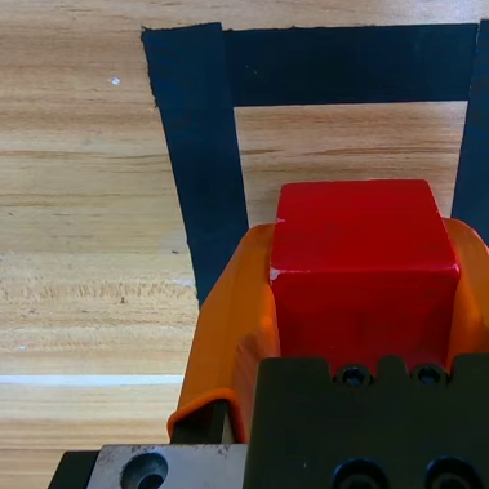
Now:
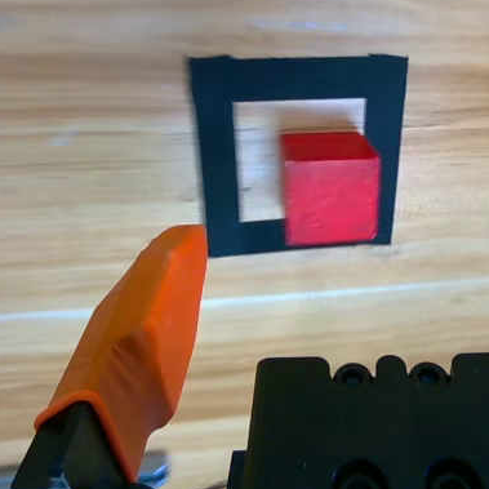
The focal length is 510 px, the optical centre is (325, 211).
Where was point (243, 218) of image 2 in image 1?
hidden
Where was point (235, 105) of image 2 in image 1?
[237, 111]
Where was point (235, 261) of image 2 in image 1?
hidden
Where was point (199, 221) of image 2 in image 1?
[191, 280]
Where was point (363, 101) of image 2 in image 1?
[464, 106]
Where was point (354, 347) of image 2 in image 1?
hidden
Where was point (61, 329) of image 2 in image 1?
[21, 397]
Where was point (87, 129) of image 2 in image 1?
[1, 147]
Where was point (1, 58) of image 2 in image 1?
out of view
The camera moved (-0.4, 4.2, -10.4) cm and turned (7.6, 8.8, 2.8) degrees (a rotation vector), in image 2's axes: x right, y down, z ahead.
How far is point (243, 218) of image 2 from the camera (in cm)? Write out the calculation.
Match in image 1: hidden, so can't triangulate
Estimated depth ~ 26.3 cm
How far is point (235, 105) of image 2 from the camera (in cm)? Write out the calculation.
Match in image 1: (237, 111)
Lens distortion: small
Without the rotation = (237, 111) rotated by (-7.6, -8.8, -2.8) degrees = (152, 184)
Disparity in x = 152 - 235 = -83 px
Pixels from centre = 152 - 325 = -173 px
Depth = (focal length * move right - pixels from centre * move ahead) / disparity = (510 * (-0.4) - (-173) * (-10.4)) / (-83) = (-204 - 1799.2) / (-83) = -2003.2 / (-83) = 24.1 cm
